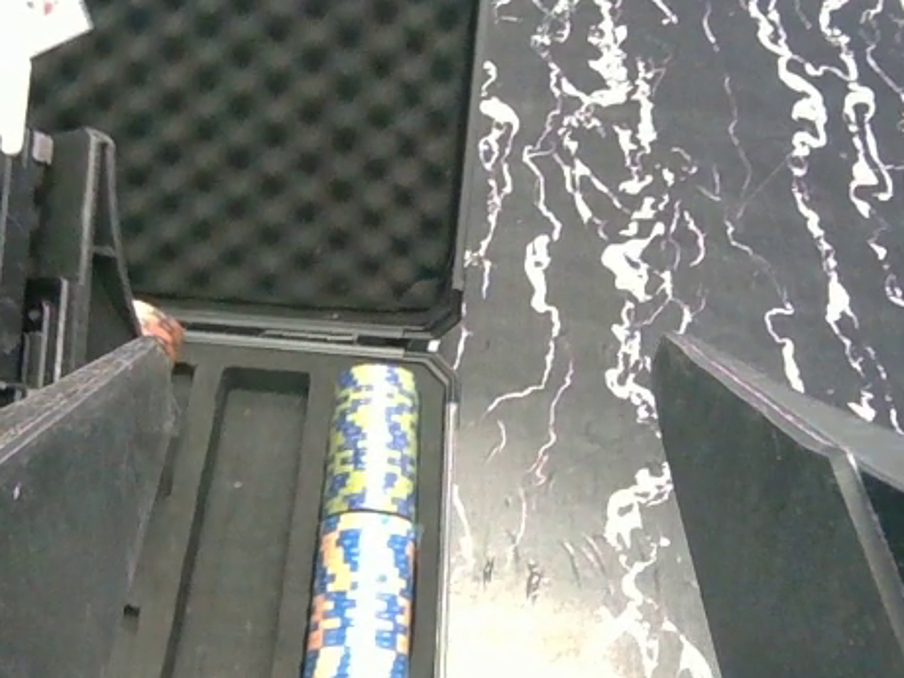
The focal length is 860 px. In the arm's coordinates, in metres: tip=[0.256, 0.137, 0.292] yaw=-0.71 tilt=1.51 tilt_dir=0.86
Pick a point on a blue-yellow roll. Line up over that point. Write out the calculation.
Blue-yellow roll: pixel (376, 441)
Where the gripper would land: (390, 626)
Error right in the image: about -0.007 m
Error up in the image: about 0.074 m
Image right, in the arm's axes = (cos(yaw), sin(yaw)) = (cos(-0.71), sin(-0.71)) = (0.758, -0.652)
Image up, in the arm's axes = (-sin(yaw), cos(yaw)) = (0.652, 0.758)
Move = error right * image right + error up * image up = -0.007 * (0.758, -0.652) + 0.074 * (0.652, 0.758) = (0.043, 0.061) m
New position = tip + move = (0.256, 0.137) + (0.043, 0.061) = (0.299, 0.198) m
Distance to move = sqrt(0.043^2 + 0.061^2) = 0.075 m
Lined up already (within 0.02 m)? 0.075 >= 0.02, so no
